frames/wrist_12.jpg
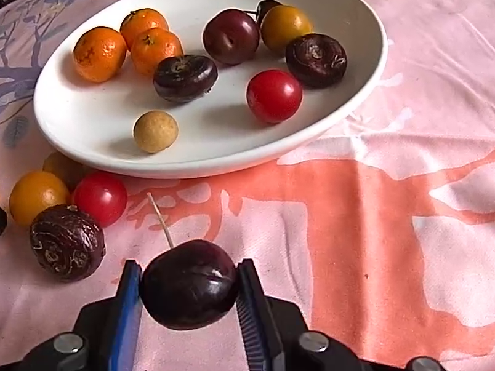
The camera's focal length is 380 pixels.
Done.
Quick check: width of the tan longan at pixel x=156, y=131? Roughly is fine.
1 inch
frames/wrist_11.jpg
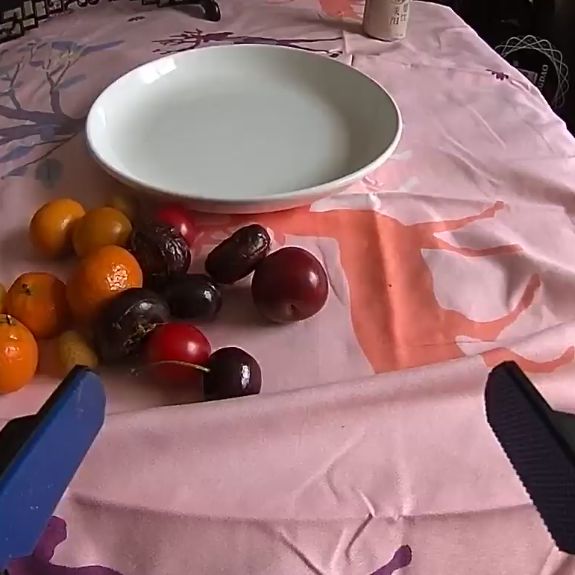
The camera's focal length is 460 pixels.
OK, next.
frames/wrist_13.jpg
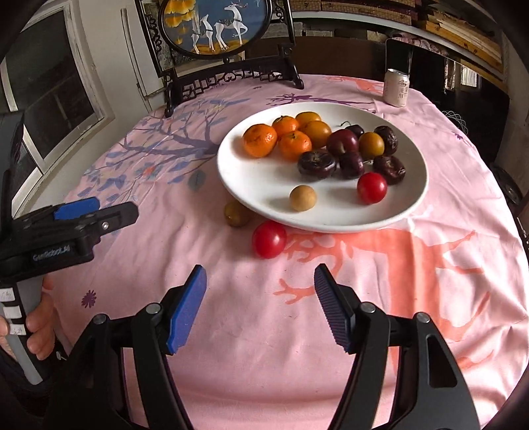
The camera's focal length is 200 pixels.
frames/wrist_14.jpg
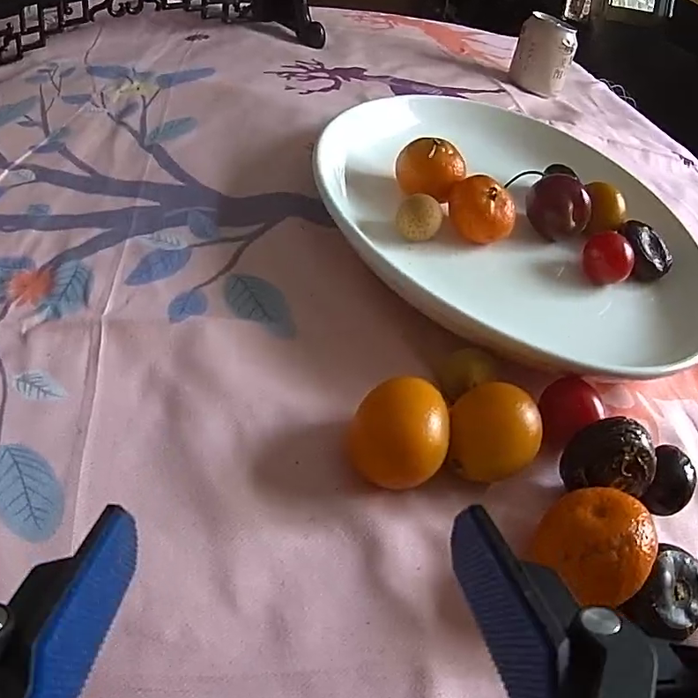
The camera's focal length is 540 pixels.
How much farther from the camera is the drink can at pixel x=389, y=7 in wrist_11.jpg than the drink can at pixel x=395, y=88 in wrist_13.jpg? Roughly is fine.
9 inches
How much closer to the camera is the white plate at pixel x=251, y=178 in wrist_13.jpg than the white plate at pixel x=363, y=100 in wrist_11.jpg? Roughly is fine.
7 inches
